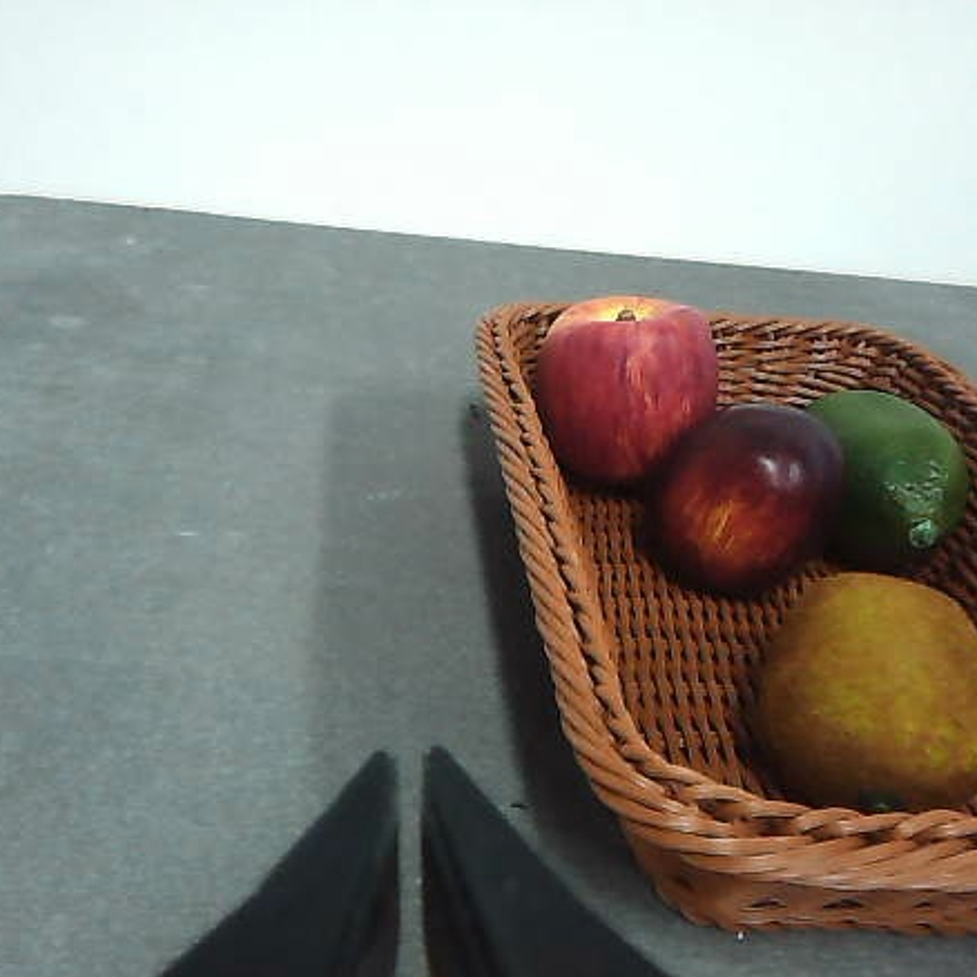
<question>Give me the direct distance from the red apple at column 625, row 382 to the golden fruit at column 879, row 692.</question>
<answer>15.4 centimetres</answer>
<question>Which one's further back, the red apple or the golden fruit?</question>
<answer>the red apple</answer>
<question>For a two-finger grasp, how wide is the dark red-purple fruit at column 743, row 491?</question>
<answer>6.8 centimetres</answer>
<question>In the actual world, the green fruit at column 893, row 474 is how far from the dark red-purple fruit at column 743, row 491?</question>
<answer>6.2 centimetres</answer>
